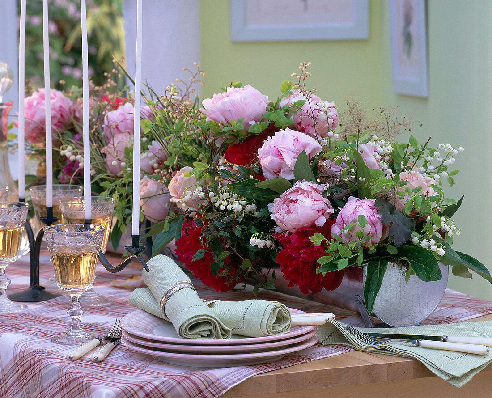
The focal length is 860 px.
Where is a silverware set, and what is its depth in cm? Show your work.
Pixel: (97, 341)
Edges: (70, 360), (121, 332)
Apparent size = sqrt((121 - 70)^2 + (360 - 332)^2) = 58 px
Physical size ≈ 6.5 cm
Distance = focal length * physical size / apparent size = 860 * 6.5 / 58 = 96.4 cm
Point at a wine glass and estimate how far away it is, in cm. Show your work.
Pixel: (74, 269)
Edges: (73, 345), (74, 224)
Apparent size = sqrt((74 - 73)^2 + (345 - 224)^2) = 121 px
Physical size ≈ 14.2 cm
Distance = focal length * physical size / apparent size = 860 * 14.2 / 121 = 100.9 cm
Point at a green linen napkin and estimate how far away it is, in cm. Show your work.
Pixel: (222, 310)
Edges: (133, 290), (290, 326)
Apparent size = sqrt((290 - 133)^2 + (326 - 290)^2) = 161 px
Physical size ≈ 18.1 cm
Distance = focal length * physical size / apparent size = 860 * 18.1 / 161 = 96.7 cm
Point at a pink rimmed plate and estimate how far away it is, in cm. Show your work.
Pixel: (219, 358)
Edges: (130, 349), (315, 343)
Apparent size = sqrt((315 - 130)^2 + (349 - 343)^2) = 185 px
Physical size ≈ 19.9 cm
Distance = focal length * physical size / apparent size = 860 * 19.9 / 185 = 92.5 cm
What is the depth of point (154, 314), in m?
1.016
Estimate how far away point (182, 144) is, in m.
1.270
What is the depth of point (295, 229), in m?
1.053
